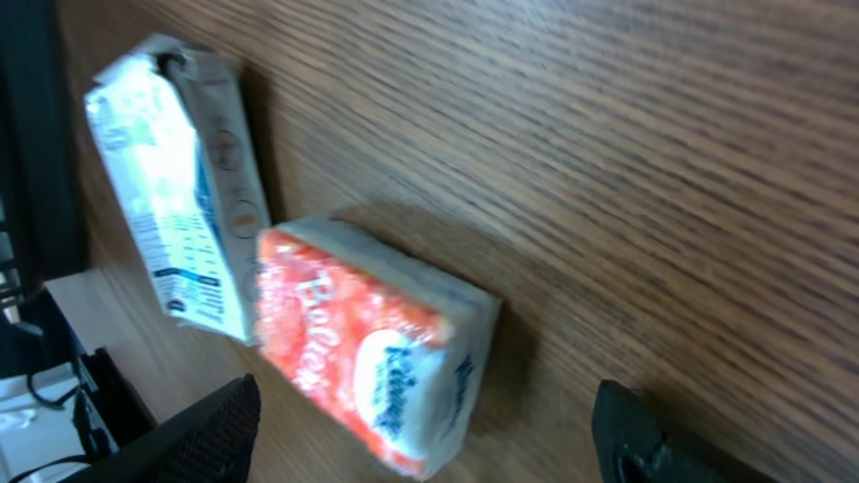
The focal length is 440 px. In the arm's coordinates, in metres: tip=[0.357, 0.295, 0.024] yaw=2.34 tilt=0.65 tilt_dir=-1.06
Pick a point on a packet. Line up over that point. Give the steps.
Packet: pixel (373, 324)
Going straight down, the gripper lands at: (452, 376)
Gap right in the picture ≈ -0.021 m
Gap up in the picture ≈ 0.010 m
Picture right, in the arm's axes = (cos(yaw), sin(yaw)) = (cos(2.34), sin(2.34)) = (-0.696, 0.718)
Picture up, in the arm's axes = (-sin(yaw), cos(yaw)) = (-0.718, -0.696)
Move = gap right × picture right + gap up × picture up = -0.021 × (-0.696, 0.718) + 0.010 × (-0.718, -0.696) = (0.007, -0.022) m
Goal = tip + move = (0.357, 0.295) + (0.007, -0.022) = (0.364, 0.273) m
Distance to move = √(0.007² + (-0.022)²) = 0.023 m
Already lined up (within 0.02 m)? 0.023 ≥ 0.02, so no
